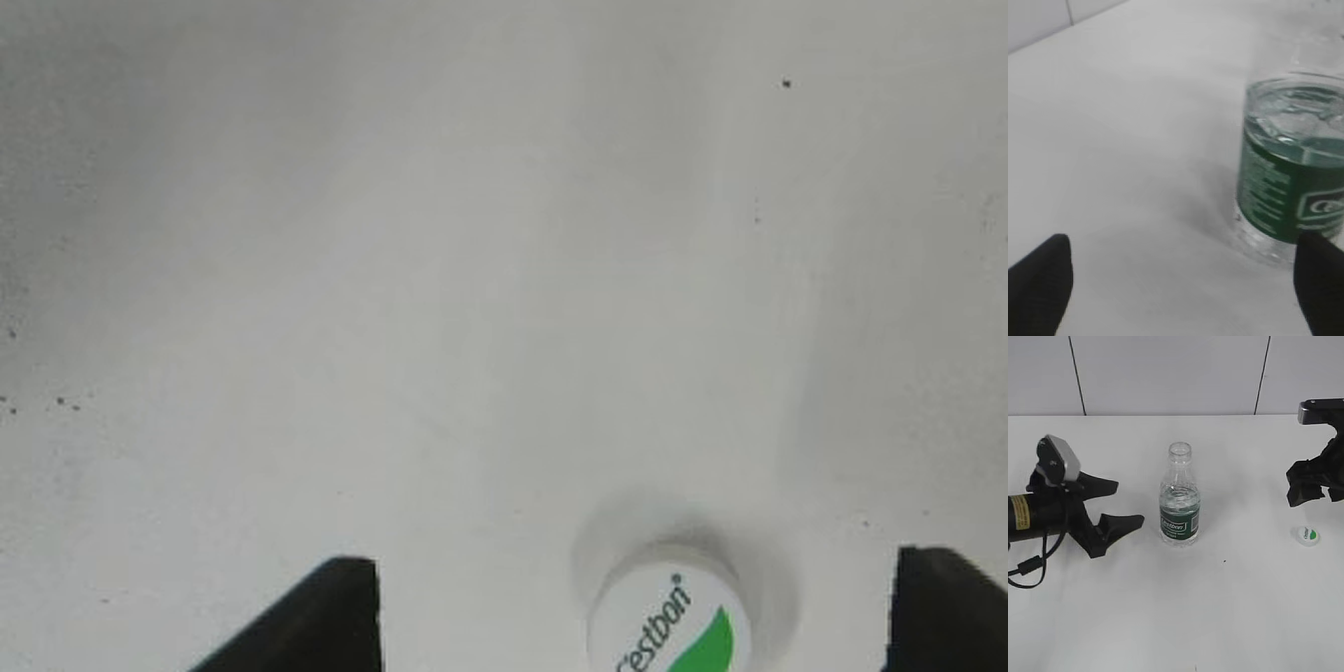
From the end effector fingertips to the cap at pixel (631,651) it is 6 cm.
